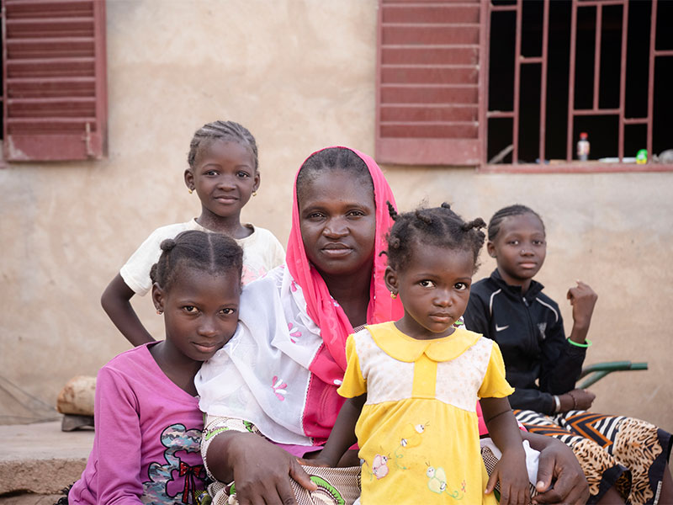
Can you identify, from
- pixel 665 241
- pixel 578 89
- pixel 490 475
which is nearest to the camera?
pixel 490 475

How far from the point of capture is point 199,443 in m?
2.44

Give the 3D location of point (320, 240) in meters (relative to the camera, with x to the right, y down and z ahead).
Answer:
(-0.05, -0.04, 2.46)

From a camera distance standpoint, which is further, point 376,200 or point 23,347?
point 23,347

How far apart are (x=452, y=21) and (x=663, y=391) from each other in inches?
119

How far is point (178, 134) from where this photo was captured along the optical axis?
5480 mm

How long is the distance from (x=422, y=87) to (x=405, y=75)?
154mm

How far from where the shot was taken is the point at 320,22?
5.38m

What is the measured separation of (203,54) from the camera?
543cm

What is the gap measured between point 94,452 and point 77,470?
1242mm

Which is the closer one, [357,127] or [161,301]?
[161,301]

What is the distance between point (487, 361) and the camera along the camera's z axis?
221 cm

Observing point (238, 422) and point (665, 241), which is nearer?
point (238, 422)

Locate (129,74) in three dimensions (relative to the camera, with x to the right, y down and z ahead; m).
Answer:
(-1.52, -1.30, 5.46)

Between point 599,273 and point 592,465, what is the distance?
2.70 m

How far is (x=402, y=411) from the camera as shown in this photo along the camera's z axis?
2.14 meters

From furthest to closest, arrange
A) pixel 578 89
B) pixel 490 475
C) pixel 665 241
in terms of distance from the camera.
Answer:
pixel 578 89 → pixel 665 241 → pixel 490 475

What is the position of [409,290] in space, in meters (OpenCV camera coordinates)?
(0.21, 0.11, 2.19)

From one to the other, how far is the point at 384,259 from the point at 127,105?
358cm

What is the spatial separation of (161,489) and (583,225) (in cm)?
388

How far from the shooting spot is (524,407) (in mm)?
3307

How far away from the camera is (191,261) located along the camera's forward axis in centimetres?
245

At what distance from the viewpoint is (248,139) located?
362 centimetres
